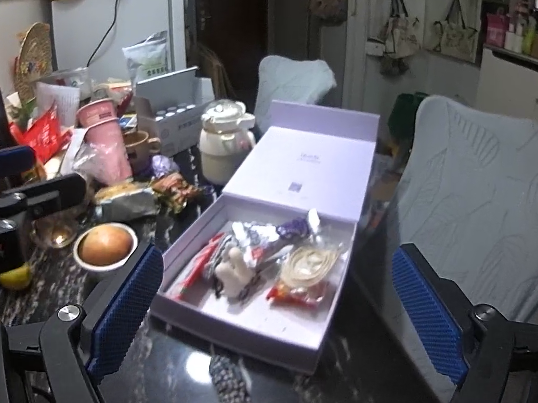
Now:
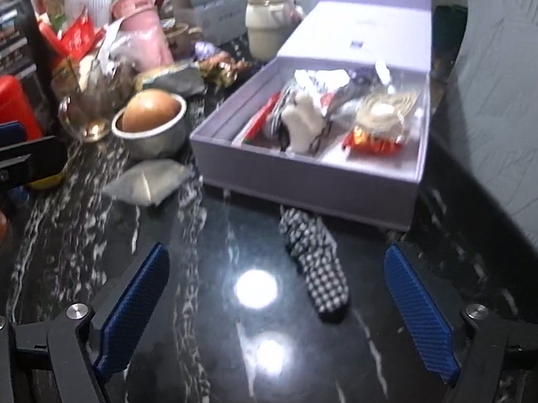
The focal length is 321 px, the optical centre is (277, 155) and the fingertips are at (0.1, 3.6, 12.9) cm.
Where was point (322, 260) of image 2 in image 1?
[236, 400]
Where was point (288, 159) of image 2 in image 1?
[216, 316]
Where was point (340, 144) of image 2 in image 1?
[266, 293]
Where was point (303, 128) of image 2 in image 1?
[234, 280]
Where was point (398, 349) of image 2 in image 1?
out of view
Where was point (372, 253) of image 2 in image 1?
[279, 392]
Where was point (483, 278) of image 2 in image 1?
out of view
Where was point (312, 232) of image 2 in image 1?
[230, 377]
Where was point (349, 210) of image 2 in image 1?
[265, 355]
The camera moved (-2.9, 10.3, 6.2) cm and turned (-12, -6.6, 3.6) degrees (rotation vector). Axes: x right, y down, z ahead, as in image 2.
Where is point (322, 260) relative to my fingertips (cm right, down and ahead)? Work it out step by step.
Match in image 1: (236, 400)
Lens distortion: too large to triangulate
Estimated depth: about 22.2 cm
Right of the camera: about 3.3 cm
Down from the camera: about 7.6 cm
Offset = (right, down, depth) - fingertips = (3.3, 7.6, 22.2) - (0.1, 3.6, 12.9) = (3.2, 4.0, 9.3) cm
Would the fingertips close on that exact spot? no
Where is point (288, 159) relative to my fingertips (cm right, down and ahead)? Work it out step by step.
Match in image 1: (216, 316)
Lens distortion: too large to triangulate
Estimated depth: about 27.0 cm
Right of the camera = (x - centre x) * depth / focal length = (288 - 277) * 27.0 / 321 = 0.9 cm
Down from the camera = (y - centre y) * depth / focal length = (159 - 155) * 27.0 / 321 = 0.3 cm
Offset = (right, down, depth) - fingertips = (0.9, 0.3, 27.0) - (0.1, 3.6, 12.9) = (0.8, -3.3, 14.1) cm
Would the fingertips close on that exact spot? no
